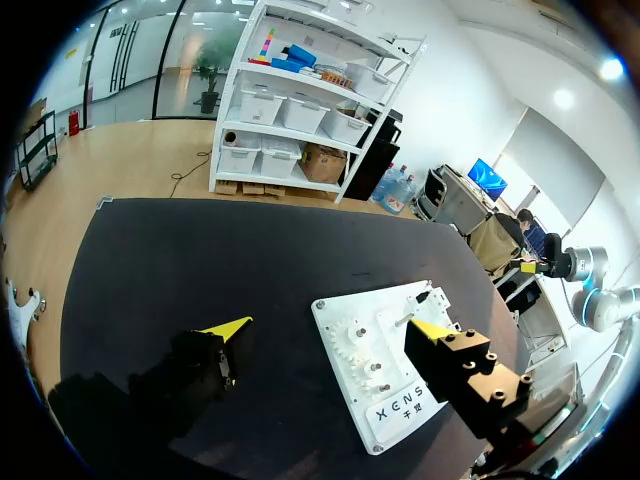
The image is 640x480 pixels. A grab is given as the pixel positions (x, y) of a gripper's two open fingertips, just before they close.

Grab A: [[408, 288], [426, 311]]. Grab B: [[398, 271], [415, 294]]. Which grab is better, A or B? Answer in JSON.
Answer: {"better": "A", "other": "misses"}

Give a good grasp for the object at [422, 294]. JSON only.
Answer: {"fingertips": [[408, 288], [426, 311]]}

